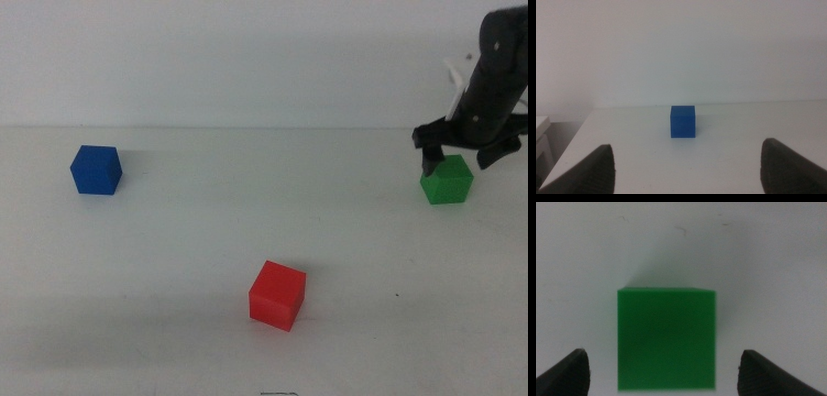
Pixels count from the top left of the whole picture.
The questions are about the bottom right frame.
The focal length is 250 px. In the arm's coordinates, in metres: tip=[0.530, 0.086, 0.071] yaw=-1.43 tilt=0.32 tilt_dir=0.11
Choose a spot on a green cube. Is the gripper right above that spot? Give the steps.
Green cube: at (666, 338)
Going straight down, the gripper lands at: (663, 357)
Offset right in the picture ≈ 0.002 m
Offset up in the picture ≈ 0.010 m
Picture right, in the arm's axes = (cos(yaw), sin(yaw)) = (cos(-1.43), sin(-1.43)) = (0.140, -0.990)
Picture up, in the arm's axes = (-sin(yaw), cos(yaw)) = (0.990, 0.140)
Move = offset right · picture right + offset up · picture up = 0.002 · (0.140, -0.990) + 0.010 · (0.990, 0.140) = (0.010, -0.001) m
Target = tip + move = (0.530, 0.086) + (0.010, -0.001) = (0.540, 0.085) m
Distance to move = √(0.010² + (-0.001)²) = 0.010 m
Lined up (within 0.02 m)? 0.010 < 0.02, so yes
